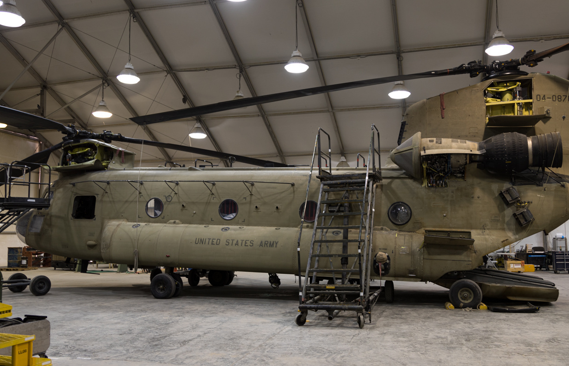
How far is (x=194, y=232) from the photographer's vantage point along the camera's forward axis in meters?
10.5

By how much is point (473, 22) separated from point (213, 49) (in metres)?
10.5

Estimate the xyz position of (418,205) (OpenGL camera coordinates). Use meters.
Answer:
(3.08, -0.52, -9.47)

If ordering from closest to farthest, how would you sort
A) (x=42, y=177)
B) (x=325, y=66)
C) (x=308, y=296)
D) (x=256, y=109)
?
(x=308, y=296) < (x=325, y=66) < (x=256, y=109) < (x=42, y=177)

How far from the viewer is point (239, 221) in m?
10.7

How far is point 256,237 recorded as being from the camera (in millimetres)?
10005

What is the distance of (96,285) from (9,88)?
36.9ft

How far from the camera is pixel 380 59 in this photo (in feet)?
56.4

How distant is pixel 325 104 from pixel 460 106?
10.7 meters

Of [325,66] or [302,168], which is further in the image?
[325,66]

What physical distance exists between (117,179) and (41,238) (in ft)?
9.13

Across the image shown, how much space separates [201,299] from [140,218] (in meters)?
2.89

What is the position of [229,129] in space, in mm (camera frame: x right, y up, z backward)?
(-2941, 2818, -22216)

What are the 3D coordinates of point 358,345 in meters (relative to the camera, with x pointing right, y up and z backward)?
(1.07, -2.33, -5.91)

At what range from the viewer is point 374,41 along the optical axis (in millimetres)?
16656

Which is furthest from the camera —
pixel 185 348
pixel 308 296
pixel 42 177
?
pixel 42 177

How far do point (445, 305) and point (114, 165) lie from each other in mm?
9874

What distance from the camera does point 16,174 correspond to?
1355 centimetres

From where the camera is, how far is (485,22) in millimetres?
15312

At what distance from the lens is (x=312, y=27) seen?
16480 mm

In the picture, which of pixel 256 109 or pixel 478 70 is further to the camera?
pixel 256 109

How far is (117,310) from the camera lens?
28.8 ft

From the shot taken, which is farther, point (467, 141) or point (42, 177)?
point (42, 177)
